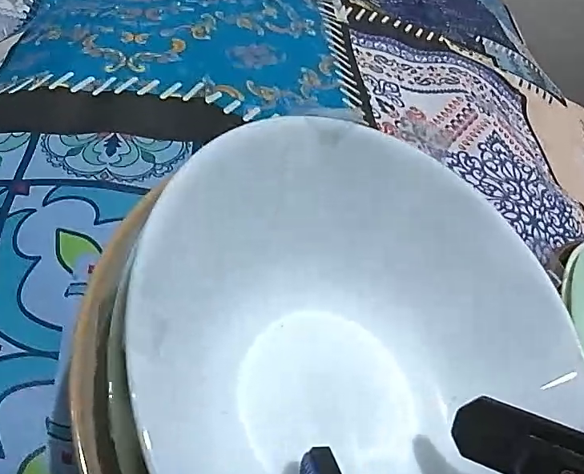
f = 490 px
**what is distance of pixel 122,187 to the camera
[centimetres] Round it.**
The depth is 17 cm.

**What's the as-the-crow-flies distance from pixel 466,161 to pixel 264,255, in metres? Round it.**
Estimated: 0.20 m.

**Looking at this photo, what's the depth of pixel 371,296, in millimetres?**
155 mm.

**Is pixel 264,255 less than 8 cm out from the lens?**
no

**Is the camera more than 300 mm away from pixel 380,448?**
no

